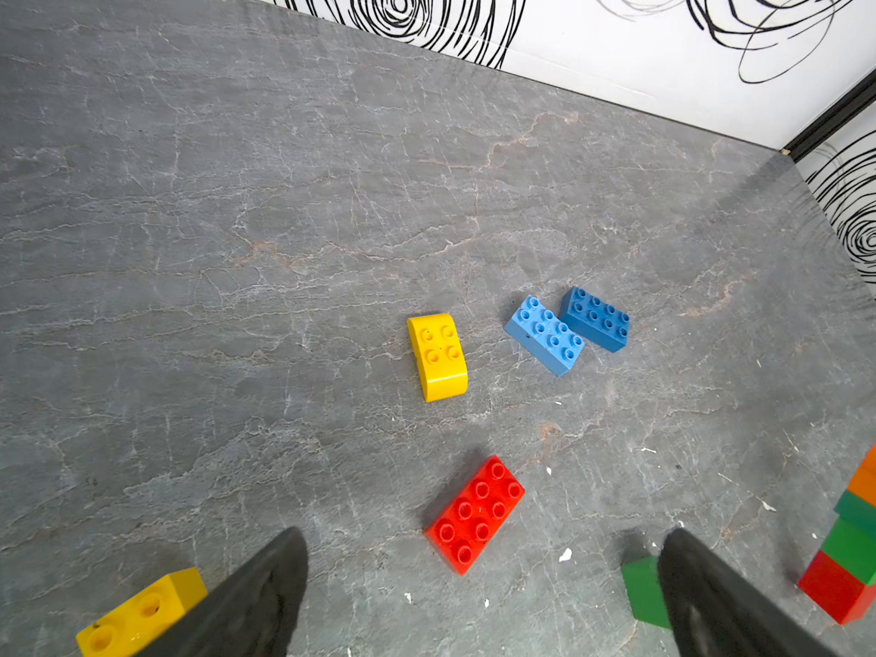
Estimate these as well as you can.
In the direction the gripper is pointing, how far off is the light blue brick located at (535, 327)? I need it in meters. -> 0.212 m
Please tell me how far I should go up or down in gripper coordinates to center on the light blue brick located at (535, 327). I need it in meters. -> 0.046 m down
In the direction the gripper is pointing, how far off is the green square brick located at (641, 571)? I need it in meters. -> 0.096 m
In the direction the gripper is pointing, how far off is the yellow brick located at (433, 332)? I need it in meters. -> 0.183 m
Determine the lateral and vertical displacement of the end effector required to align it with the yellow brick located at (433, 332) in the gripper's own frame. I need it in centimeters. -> 3.9 cm left, 3.5 cm down
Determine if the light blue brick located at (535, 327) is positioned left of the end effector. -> No
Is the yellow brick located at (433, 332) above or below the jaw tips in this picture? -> Above
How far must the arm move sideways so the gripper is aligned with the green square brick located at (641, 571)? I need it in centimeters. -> 10.9 cm right
